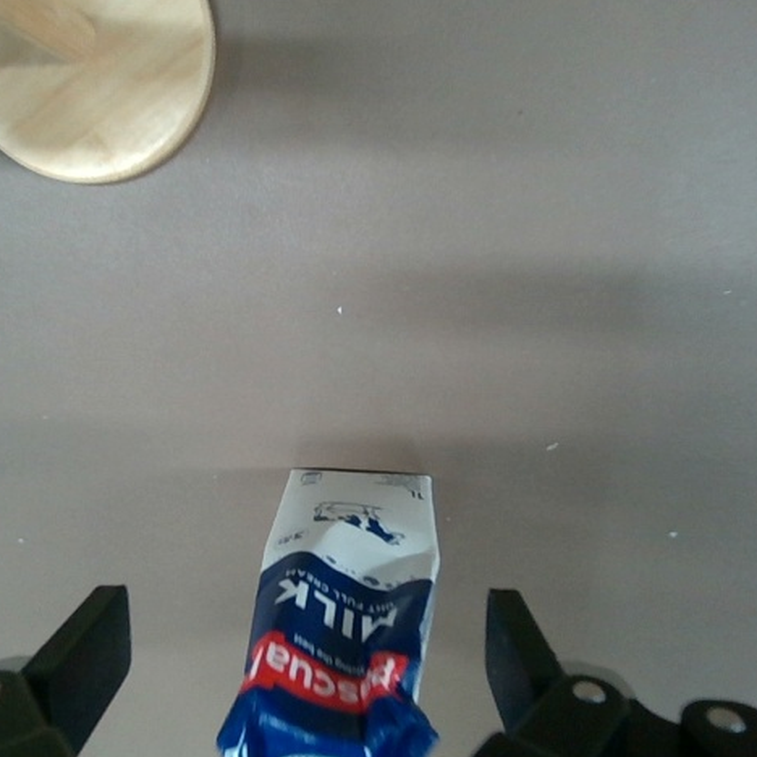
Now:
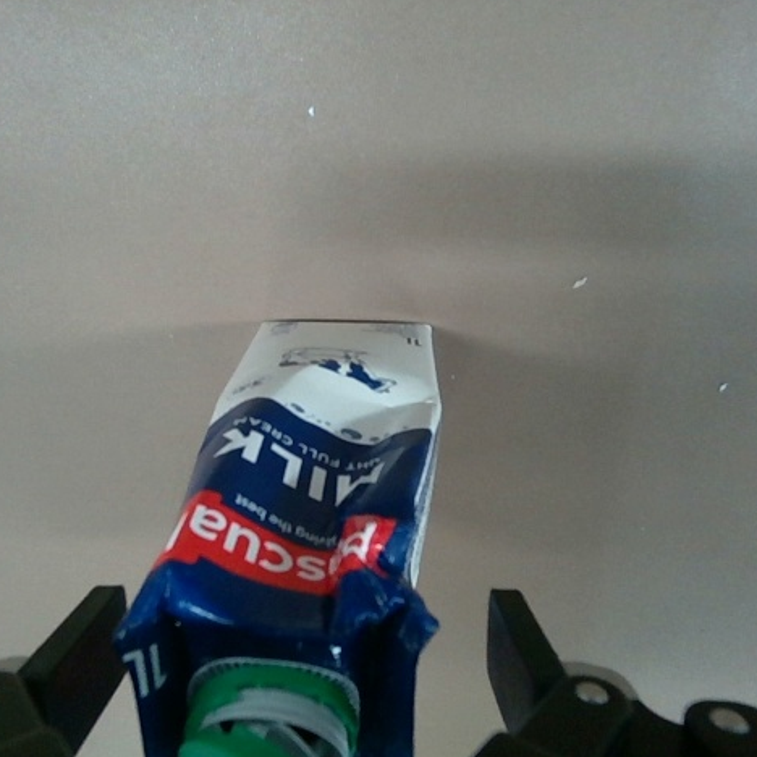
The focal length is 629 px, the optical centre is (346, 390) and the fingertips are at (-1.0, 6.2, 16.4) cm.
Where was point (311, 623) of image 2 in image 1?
[351, 734]
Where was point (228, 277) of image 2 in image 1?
[266, 432]
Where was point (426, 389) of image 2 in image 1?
[427, 541]
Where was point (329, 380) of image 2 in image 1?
[353, 535]
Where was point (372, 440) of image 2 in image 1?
[387, 587]
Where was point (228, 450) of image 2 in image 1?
[285, 598]
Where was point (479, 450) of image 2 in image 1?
[472, 581]
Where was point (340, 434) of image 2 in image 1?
[363, 581]
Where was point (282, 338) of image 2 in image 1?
[311, 490]
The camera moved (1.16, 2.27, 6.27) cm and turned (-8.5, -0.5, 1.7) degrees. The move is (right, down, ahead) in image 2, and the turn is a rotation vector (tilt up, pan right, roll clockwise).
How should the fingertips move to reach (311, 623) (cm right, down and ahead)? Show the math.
Match in image 1: (351, 734)
Lens distortion: small
With the camera's turn undone = (351, 734) rotated by (8.5, 0.5, -1.7) degrees = (364, 621)
Shift in x = 364 - 311 = 53 px
Pixels from centre = 364 - 346 = 18 px
Depth = (focal length × move right - pixels from centre × move ahead) / shift = (629 × 1.16 - 18 × 6.27) / 53 = (729.64 - 112.86) / 53 = 616.78 / 53 = 11.6 cm
Right of the camera = (x - centre x) × depth / focal length = (311 - 346) × 11.6 / 629 = -0.6 cm
Down from the camera = (y - centre y) × depth / focal length = (623 - 390) × 11.6 / 629 = 4.3 cm
From the fingertips = (right, down, depth) - fingertips = (-0.6, 4.3, 11.6) - (-1.0, 6.2, 16.4) = (0.4, -1.9, -4.8) cm
Would closing now pinch that exact spot? no
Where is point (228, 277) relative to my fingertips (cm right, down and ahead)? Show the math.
Match in image 1: (266, 432)
Lens distortion: small
With the camera's turn undone = (266, 432) rotated by (8.5, 0.5, -1.7) degrees = (271, 341)
Shift in y = 341 - 277 = 64 px
Pixels from centre = 341 - 390 = -49 px
Depth = (focal length × move down - pixels from centre × move ahead) / shift = (629 × 2.27 - (-49) × 6.27) / 64 = (1427.83 - (-307.23)) / 64 = 1735.06 / 64 = 27.1 cm
Right of the camera = (x - centre x) × depth / focal length = (228 - 346) × 27.1 / 629 = -5.1 cm
Down from the camera = (y - centre y) × depth / focal length = (277 - 390) × 27.1 / 629 = -4.9 cm
From the fingertips = (right, down, depth) - fingertips = (-5.1, -4.9, 27.1) - (-1.0, 6.2, 16.4) = (-4.1, -11.1, 10.7) cm
Would closing now pinch that exact spot? no
